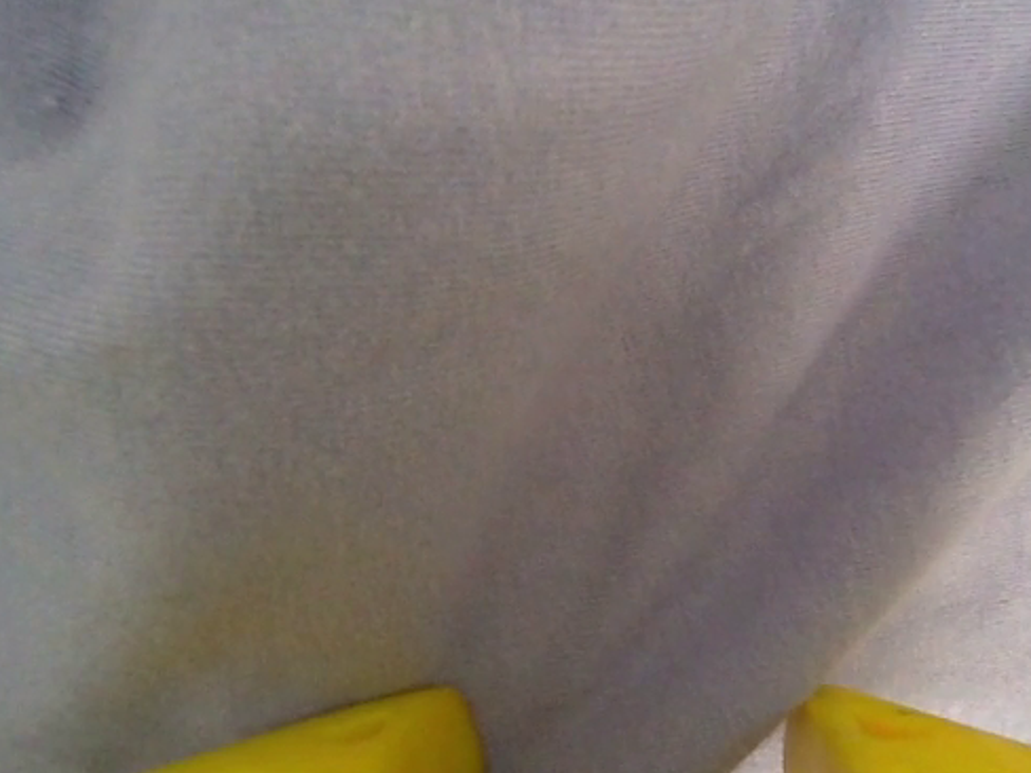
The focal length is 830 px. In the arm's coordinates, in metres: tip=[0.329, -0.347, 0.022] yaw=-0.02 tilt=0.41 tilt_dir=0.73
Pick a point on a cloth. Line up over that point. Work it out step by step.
Cloth: pixel (582, 328)
Going straight down, the gripper lands at: (615, 725)
Offset right in the image ≈ -0.003 m
Offset up in the image ≈ 0.045 m
Image right, in the arm's axes = (cos(yaw), sin(yaw)) = (cos(-0.02), sin(-0.02)) = (1.000, -0.020)
Image up, in the arm's axes = (-sin(yaw), cos(yaw)) = (0.020, 1.000)
Move = offset right × image right + offset up × image up = -0.003 × (1.000, -0.020) + 0.045 × (0.020, 1.000) = (-0.002, 0.045) m
New position = tip + move = (0.329, -0.347) + (-0.002, 0.045) = (0.327, -0.302) m
Length of the move = √((-0.002)² + 0.045²) = 0.045 m
Lined up before moving (within 0.02 m)? 0.045 ≥ 0.02, so no
